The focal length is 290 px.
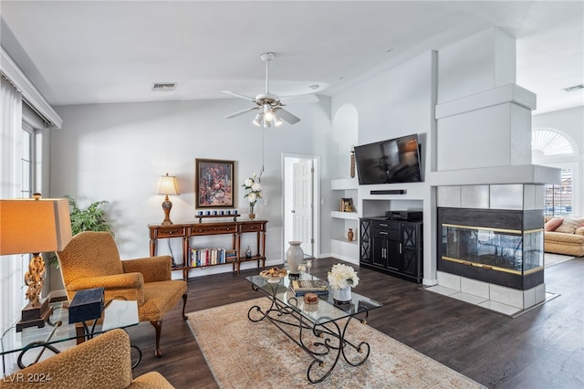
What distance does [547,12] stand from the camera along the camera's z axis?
10.7ft

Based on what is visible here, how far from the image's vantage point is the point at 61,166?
406 cm

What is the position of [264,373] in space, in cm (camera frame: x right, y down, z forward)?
(-21, 136, 221)

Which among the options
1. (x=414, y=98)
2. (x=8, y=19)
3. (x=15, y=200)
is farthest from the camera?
(x=414, y=98)

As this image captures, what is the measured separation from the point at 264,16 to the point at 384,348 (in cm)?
316

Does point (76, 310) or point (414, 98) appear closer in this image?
point (76, 310)

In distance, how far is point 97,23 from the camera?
2.27 metres

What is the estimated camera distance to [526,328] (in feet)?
9.79

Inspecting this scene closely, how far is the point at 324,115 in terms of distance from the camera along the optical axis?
636 centimetres

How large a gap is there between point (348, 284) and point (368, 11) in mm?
2684

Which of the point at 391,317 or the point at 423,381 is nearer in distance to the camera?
the point at 423,381

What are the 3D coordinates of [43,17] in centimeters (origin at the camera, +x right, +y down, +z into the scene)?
(-178, -126, 209)

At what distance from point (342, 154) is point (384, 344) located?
4.57m

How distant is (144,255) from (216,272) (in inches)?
46.5

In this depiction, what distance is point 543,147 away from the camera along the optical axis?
805 centimetres

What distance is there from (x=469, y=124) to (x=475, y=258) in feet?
5.99

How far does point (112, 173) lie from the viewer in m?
4.36

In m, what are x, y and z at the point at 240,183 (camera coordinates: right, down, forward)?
(-0.95, -0.19, 5.35)

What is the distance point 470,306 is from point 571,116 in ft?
23.3

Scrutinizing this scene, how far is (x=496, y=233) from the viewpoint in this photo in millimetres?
3746

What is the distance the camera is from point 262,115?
11.4 feet

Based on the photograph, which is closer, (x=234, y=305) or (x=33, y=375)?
(x=33, y=375)

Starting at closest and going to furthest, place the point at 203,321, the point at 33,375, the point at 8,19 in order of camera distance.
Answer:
the point at 33,375, the point at 8,19, the point at 203,321
